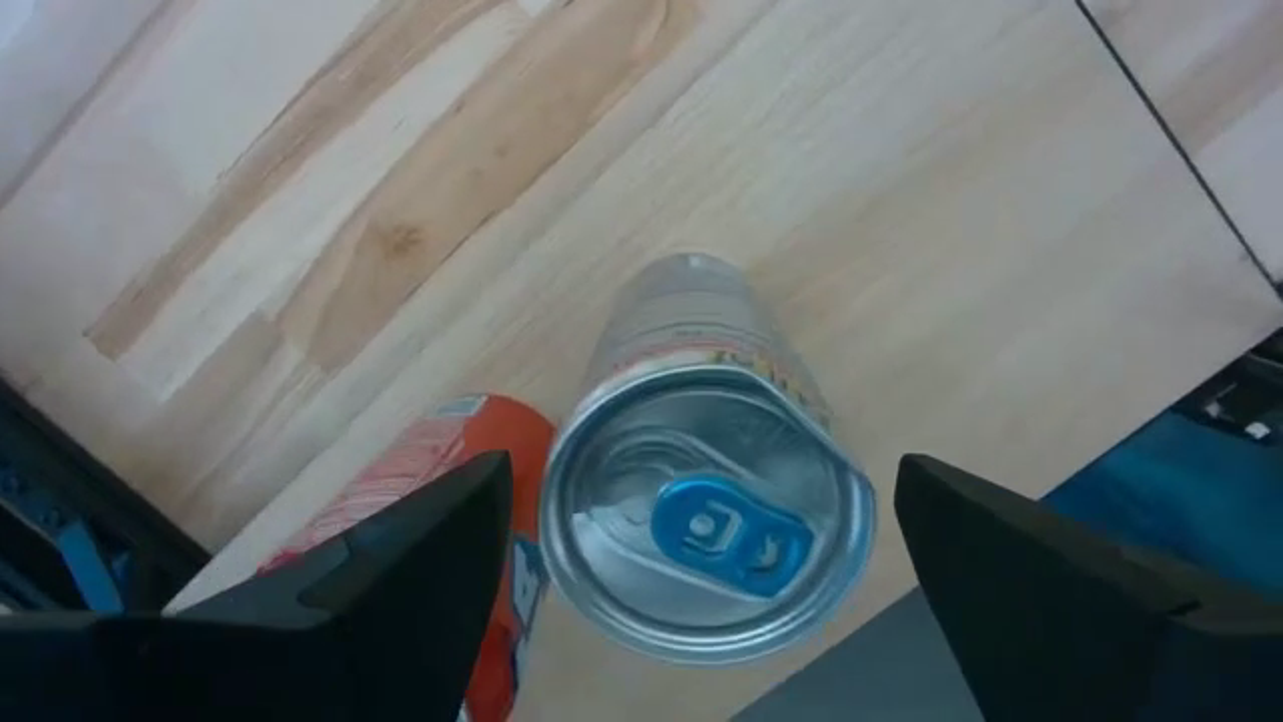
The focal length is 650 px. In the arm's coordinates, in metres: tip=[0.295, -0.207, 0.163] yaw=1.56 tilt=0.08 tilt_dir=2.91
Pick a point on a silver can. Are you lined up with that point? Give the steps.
Silver can: pixel (706, 500)
Where the gripper would land: (707, 480)
Offset right in the picture ≈ -0.001 m
Offset up in the picture ≈ 0.002 m
Picture right, in the arm's axes = (cos(yaw), sin(yaw)) = (cos(1.56), sin(1.56)) = (0.011, 1.000)
Picture up, in the arm's axes = (-sin(yaw), cos(yaw)) = (-1.000, 0.011)
Move = offset right × picture right + offset up × picture up = -0.001 × (0.011, 1.000) + 0.002 × (-1.000, 0.011) = (-0.002, -0.001) m
New position = tip + move = (0.295, -0.207) + (-0.002, -0.001) = (0.293, -0.208) m
Length of the move = √((-0.002)² + (-0.001)²) = 0.002 m
Lined up (within 0.02 m)? 0.002 < 0.02, so yes
